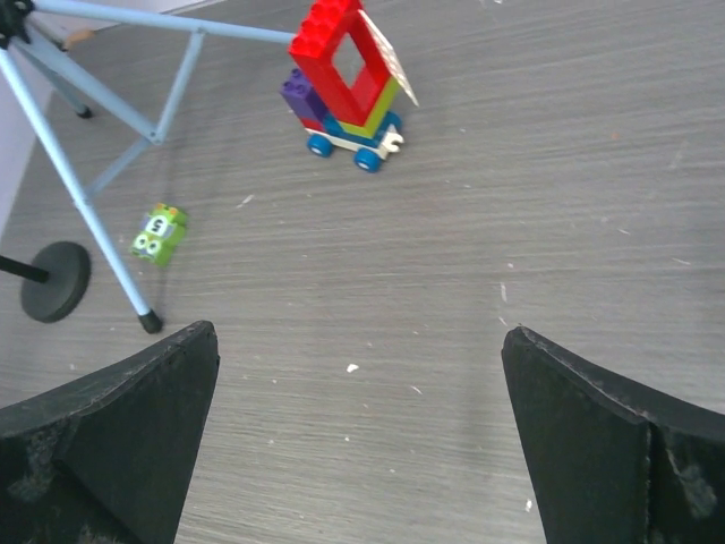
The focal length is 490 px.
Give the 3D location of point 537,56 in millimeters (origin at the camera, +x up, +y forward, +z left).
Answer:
(217, 489, -176)

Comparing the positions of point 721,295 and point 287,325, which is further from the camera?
point 287,325

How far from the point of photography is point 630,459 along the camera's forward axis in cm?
7.8

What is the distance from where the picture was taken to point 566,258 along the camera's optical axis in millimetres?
414

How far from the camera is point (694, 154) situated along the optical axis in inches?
15.85

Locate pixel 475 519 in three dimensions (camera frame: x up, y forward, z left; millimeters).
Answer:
(-193, 376, -88)

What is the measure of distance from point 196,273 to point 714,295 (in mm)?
498

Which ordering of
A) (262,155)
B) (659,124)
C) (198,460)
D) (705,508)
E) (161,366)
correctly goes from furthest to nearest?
1. (262,155)
2. (198,460)
3. (659,124)
4. (161,366)
5. (705,508)

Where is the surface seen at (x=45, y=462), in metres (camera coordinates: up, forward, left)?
(-0.028, 0.070, 0.046)

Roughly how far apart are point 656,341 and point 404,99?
1.120 feet

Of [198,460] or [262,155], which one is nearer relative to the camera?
[198,460]

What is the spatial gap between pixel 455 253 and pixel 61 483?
40.5 centimetres

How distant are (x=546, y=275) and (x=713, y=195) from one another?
14.4cm

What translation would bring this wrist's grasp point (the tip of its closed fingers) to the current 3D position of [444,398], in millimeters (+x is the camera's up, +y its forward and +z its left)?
(-88, 265, -71)

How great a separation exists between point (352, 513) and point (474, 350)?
173mm

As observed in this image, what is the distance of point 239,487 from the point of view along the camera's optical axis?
45.8 centimetres

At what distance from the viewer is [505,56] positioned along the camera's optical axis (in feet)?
1.650

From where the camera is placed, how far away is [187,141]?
0.641m

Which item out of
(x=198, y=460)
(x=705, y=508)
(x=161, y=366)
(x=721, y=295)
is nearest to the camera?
(x=705, y=508)

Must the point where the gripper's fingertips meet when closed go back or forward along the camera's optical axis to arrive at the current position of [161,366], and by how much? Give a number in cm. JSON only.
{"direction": "back", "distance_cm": 3.9}

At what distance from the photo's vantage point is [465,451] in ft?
1.296

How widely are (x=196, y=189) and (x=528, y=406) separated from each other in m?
0.556

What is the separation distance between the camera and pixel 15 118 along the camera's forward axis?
0.821 m

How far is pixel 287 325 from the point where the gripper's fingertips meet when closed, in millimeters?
356

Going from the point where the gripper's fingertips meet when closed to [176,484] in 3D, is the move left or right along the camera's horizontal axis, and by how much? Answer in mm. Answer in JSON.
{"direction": "left", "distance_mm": 44}

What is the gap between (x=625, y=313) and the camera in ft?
1.258

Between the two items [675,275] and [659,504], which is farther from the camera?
[675,275]
